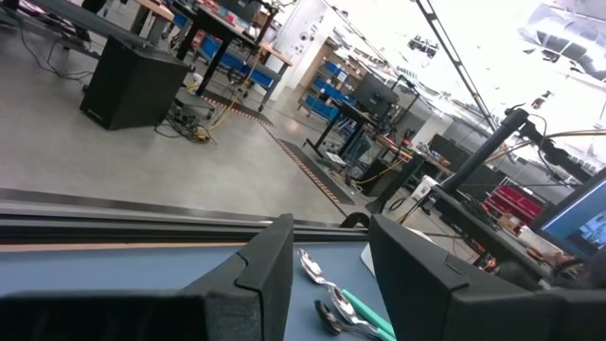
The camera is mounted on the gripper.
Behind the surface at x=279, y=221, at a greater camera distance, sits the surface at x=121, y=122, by 2.0 m.
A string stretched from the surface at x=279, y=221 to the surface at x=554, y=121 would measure 5.1 m.
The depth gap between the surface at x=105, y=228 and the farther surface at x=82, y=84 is 2.1 m.
